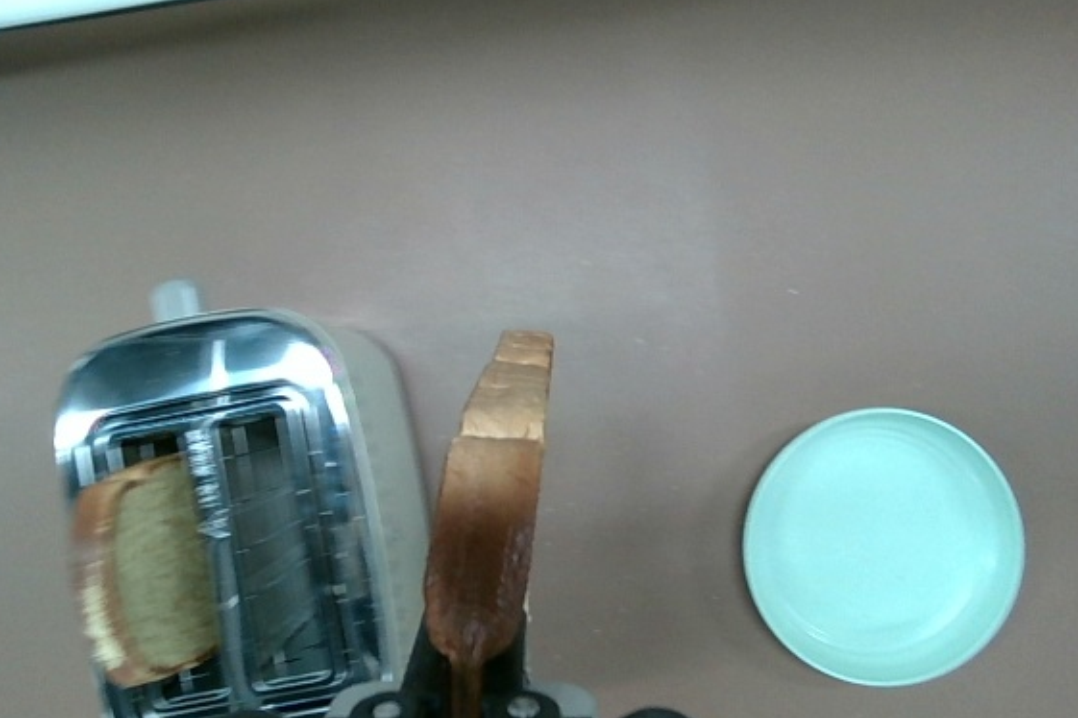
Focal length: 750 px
How wide must the gripper open to fit around the pale green plate at column 882, row 532? I need it in cm. Tell me briefly. Best guess: 19.9 cm.
The bread slice at column 139, row 548: how long? I need it in cm. Tell me briefly. 10.1 cm or so.
Of the two, the pale green plate at column 882, row 532 and the bread slice at column 139, row 548, which is closest to the camera? Tell me briefly. The bread slice is closer.
